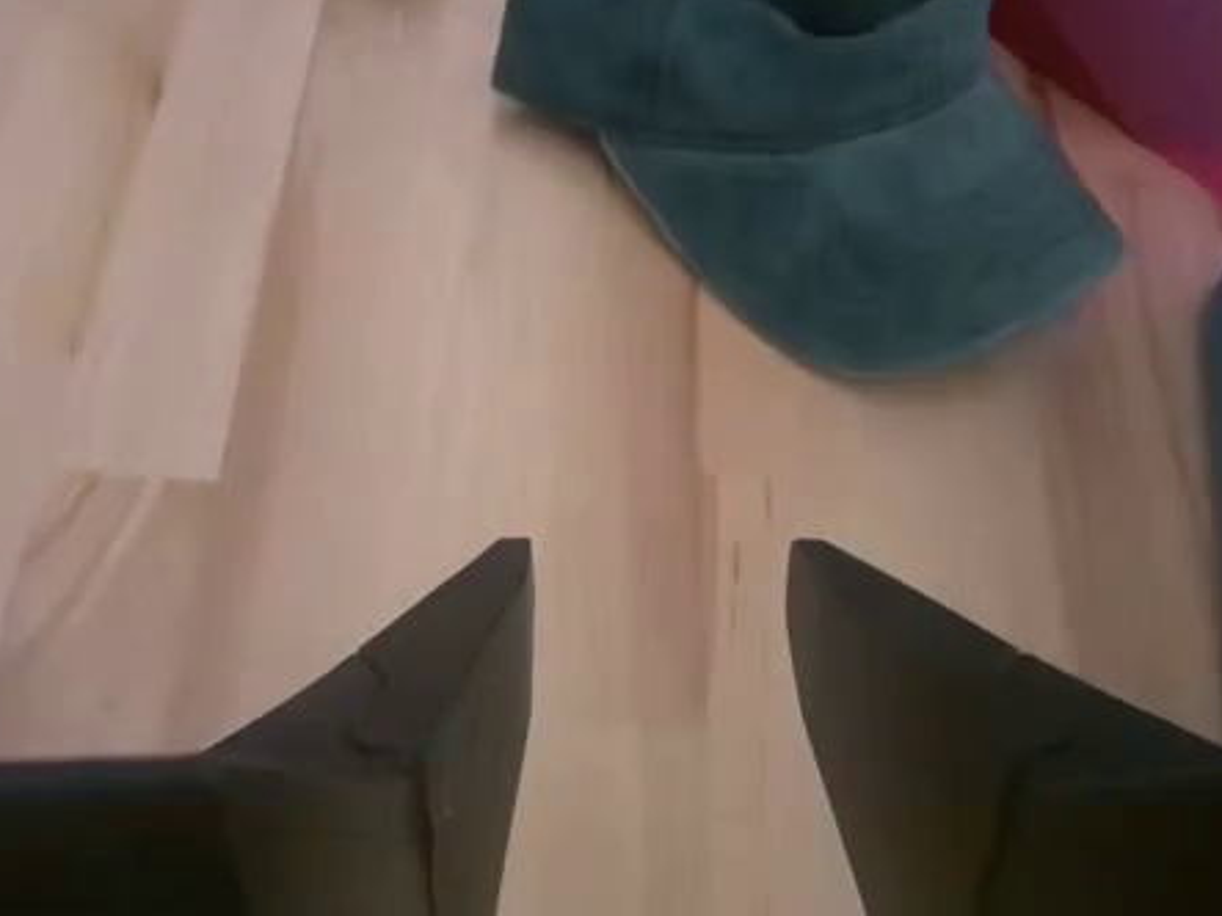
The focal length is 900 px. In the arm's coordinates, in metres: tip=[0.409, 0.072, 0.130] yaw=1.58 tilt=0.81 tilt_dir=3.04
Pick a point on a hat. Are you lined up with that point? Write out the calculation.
Hat: at (853, 183)
Where the gripper would land if lowered vertically: (564, 724)
Offset right in the picture ≈ 0.083 m
Offset up in the picture ≈ 0.156 m
Picture right, in the arm's axes = (cos(yaw), sin(yaw)) = (cos(1.58), sin(1.58)) = (-0.009, 1.000)
Picture up, in the arm's axes = (-sin(yaw), cos(yaw)) = (-1.000, -0.009)
Move = offset right · picture right + offset up · picture up = 0.083 · (-0.009, 1.000) + 0.156 · (-1.000, -0.009) = (-0.157, 0.082) m
New position = tip + move = (0.409, 0.072) + (-0.157, 0.082) = (0.252, 0.154) m
Length of the move = √((-0.157)² + 0.082²) = 0.177 m
Lined up (within 0.02 m)? 0.177 ≥ 0.02, so no
